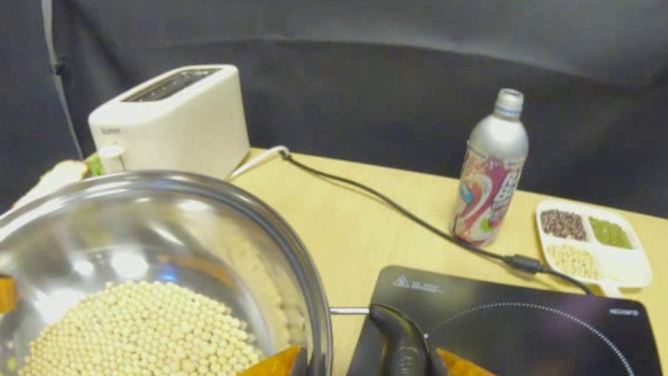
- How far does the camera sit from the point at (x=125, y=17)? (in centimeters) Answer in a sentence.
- The distance from the camera to the point at (x=125, y=17) is 59.5 cm.
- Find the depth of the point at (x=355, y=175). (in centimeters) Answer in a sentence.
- In camera coordinates, the point at (x=355, y=175) has a depth of 55.5 cm.
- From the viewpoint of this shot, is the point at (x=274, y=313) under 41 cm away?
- yep
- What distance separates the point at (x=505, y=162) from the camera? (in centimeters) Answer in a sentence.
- The camera sees the point at (x=505, y=162) at a depth of 34.2 cm.
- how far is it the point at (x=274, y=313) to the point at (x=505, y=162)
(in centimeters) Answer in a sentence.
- Going straight from the point at (x=274, y=313) to the point at (x=505, y=162) covers 27.8 cm.
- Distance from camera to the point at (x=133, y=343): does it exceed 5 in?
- yep
